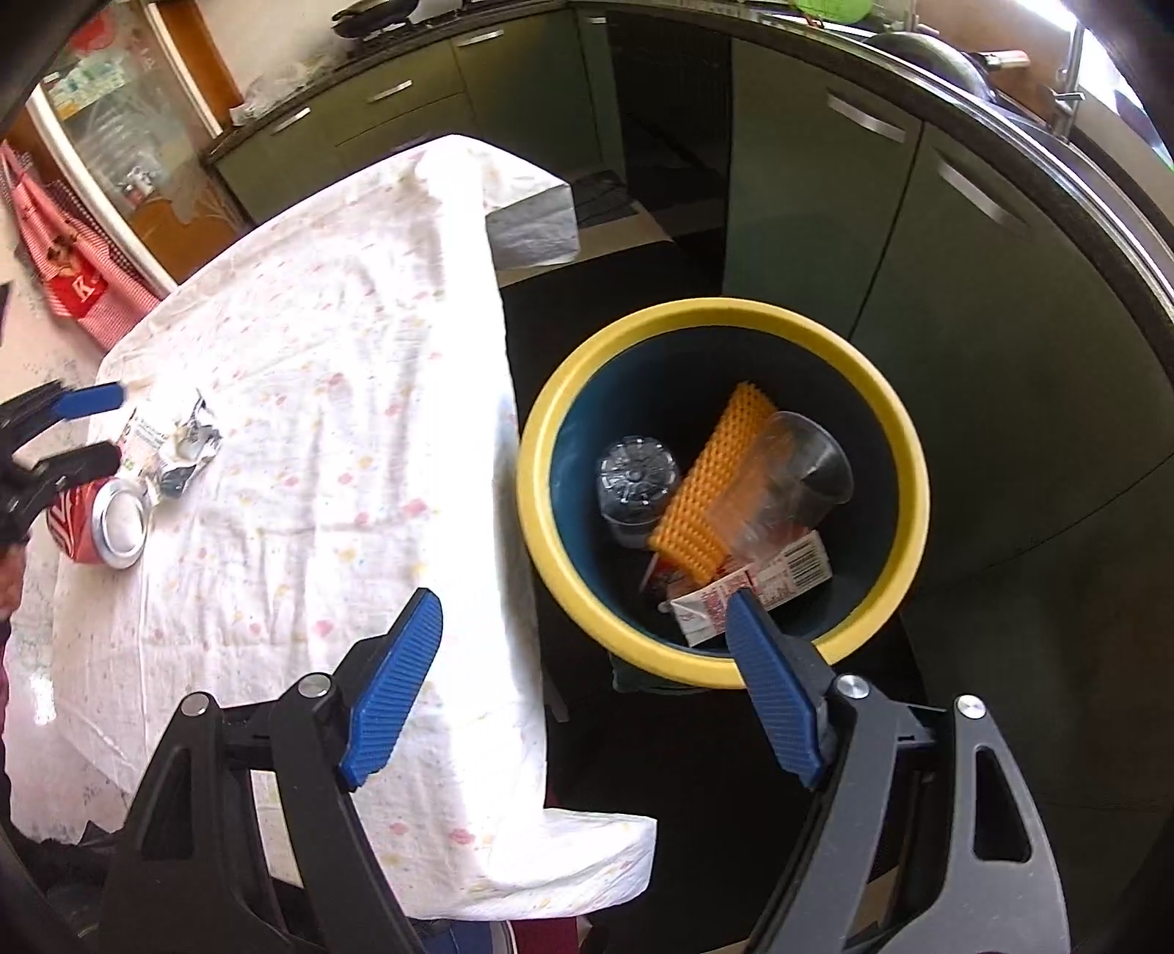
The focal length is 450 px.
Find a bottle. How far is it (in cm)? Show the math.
Pixel: (632, 478)
Opposite edges: (596, 472), (666, 505)
Span in pixels = √((666 - 596)² + (505 - 472)²) = 77 px
Real span ≈ 5.3 cm
Distance from the camera = focal length · real span / span in pixels = 450 · 5.3 / 77 = 31.0 cm
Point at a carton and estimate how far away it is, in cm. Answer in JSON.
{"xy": [764, 580], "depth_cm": 27.8}
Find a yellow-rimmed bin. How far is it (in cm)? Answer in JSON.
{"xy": [558, 412], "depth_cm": 25.9}
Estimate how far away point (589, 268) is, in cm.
121.0
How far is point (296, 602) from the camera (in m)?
0.181
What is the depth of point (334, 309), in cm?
26.7
